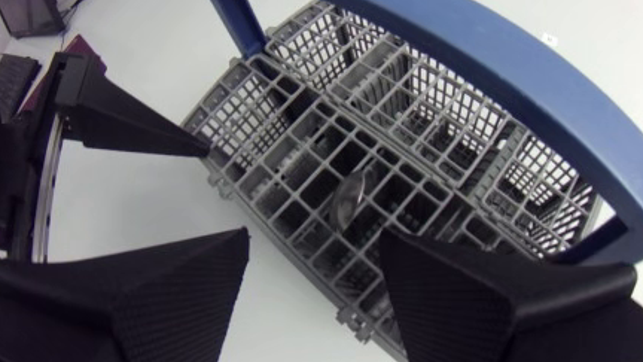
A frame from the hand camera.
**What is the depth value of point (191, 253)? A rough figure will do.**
8 cm.

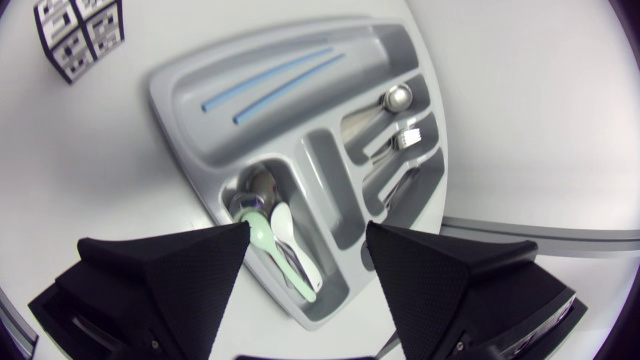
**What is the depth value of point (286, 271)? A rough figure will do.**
21 cm.

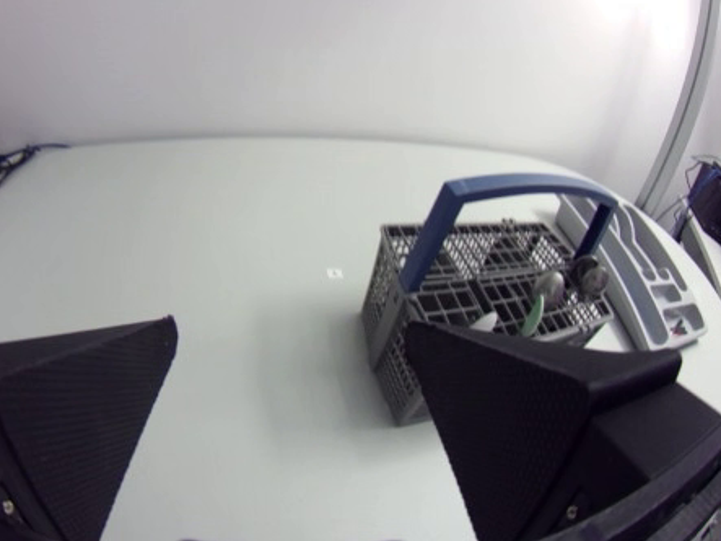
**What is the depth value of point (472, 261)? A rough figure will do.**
33 cm.

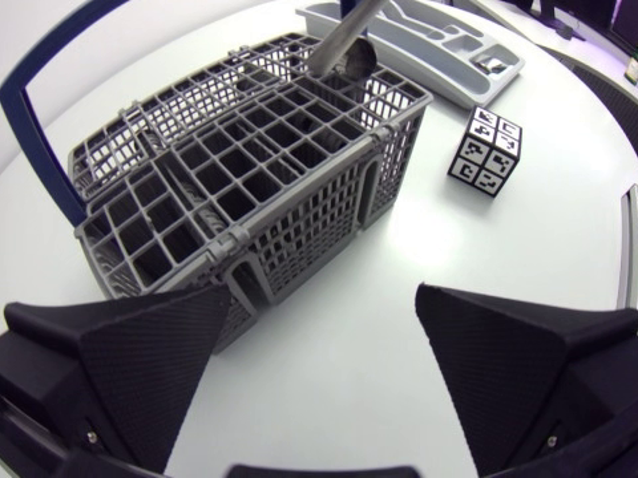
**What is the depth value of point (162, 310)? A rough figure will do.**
6 cm.

